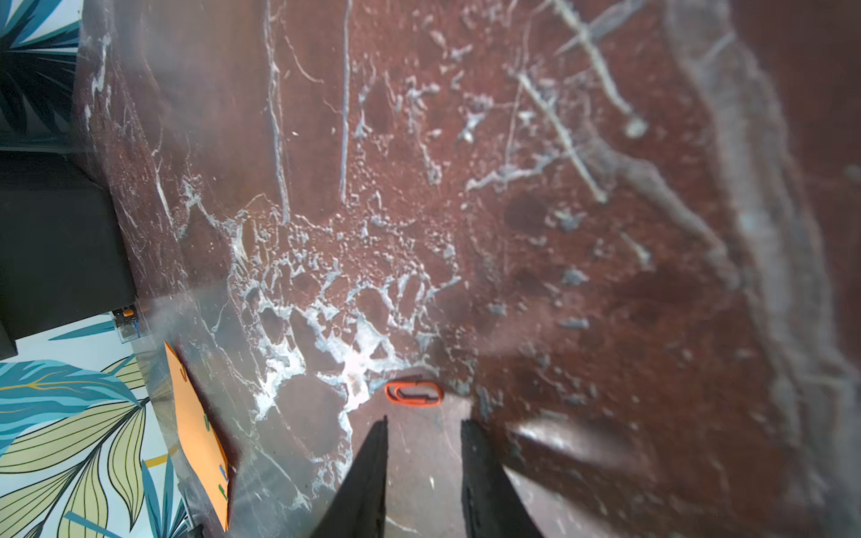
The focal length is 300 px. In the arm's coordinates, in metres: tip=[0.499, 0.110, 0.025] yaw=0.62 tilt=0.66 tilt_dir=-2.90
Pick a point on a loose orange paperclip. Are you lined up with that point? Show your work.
Loose orange paperclip: at (414, 392)
Spot straight below the gripper: (442, 417)
Offset right in the image ≈ -0.012 m
Offset up in the image ≈ 0.004 m
Image right, in the arm's axes = (cos(yaw), sin(yaw)) = (cos(0.62), sin(0.62)) = (0.814, 0.581)
Image up, in the arm's axes = (-sin(yaw), cos(yaw)) = (-0.581, 0.814)
Move = offset right * image right + offset up * image up = -0.012 * (0.814, 0.581) + 0.004 * (-0.581, 0.814) = (-0.012, -0.004) m
New position = tip + move = (0.499, 0.110) + (-0.012, -0.004) = (0.487, 0.106) m
Distance to move = sqrt((-0.012)^2 + (-0.004)^2) = 0.013 m
Lined up (within 0.02 m)? 0.013 < 0.02, so yes
